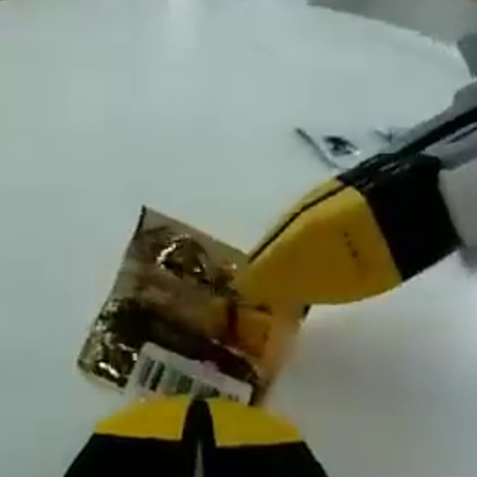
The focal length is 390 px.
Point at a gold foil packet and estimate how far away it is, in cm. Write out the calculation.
Pixel: (172, 331)
Endpoints: (113, 289), (281, 363)
Span in the image = √((281 - 113)² + (363 - 289)²) = 184 px
Physical span ≈ 6.4 cm
Distance = focal length × physical span / span in the image = 390 × 6.4 / 184 = 13.6 cm
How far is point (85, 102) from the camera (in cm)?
29.4
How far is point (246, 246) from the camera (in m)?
0.187
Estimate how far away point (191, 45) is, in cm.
45.7
